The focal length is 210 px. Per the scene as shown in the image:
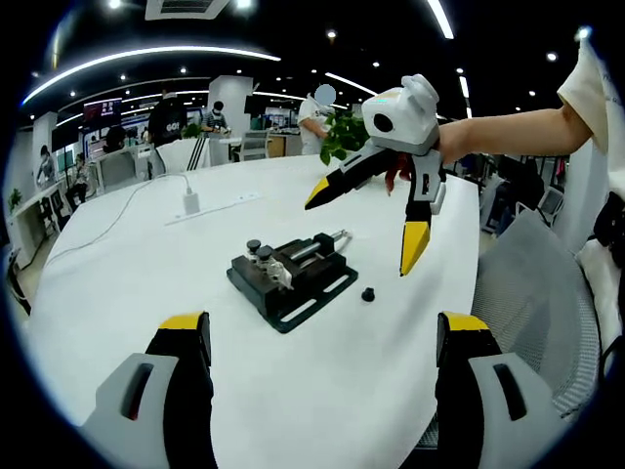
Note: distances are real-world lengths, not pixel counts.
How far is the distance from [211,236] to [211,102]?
5721 mm

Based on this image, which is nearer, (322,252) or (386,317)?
(386,317)

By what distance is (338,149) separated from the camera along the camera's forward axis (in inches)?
30.31

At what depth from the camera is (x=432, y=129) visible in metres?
0.173

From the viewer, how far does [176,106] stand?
5.388 ft

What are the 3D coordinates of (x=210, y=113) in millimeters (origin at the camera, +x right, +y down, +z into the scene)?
(-2343, -2409, 3454)

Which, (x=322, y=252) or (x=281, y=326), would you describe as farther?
(x=322, y=252)

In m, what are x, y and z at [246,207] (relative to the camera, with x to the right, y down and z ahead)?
(-0.192, -0.051, 0.509)

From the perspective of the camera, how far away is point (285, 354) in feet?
0.593

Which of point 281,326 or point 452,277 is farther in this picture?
point 452,277

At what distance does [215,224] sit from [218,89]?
5.764 metres

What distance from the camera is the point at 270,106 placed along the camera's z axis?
17.222 ft

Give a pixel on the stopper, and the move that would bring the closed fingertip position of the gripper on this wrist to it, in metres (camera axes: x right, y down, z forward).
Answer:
(368, 294), offset (0.059, 0.030, 0.142)

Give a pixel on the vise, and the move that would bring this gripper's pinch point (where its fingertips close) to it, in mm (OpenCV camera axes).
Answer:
(288, 278), offset (-40, 0, 113)

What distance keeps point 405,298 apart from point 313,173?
2.466 feet

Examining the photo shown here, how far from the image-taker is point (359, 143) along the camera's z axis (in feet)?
2.420

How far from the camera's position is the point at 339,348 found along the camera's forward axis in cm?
19.3

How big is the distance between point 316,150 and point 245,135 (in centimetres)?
192.8

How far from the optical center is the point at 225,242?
0.356m
